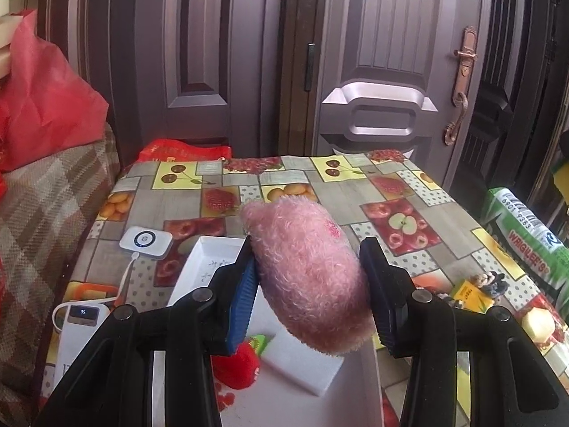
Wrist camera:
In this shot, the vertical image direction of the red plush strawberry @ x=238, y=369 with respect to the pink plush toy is down.
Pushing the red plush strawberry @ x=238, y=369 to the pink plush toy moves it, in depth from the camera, closer
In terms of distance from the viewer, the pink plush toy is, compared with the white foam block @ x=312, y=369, closer.
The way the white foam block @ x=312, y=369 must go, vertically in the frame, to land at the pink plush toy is up.
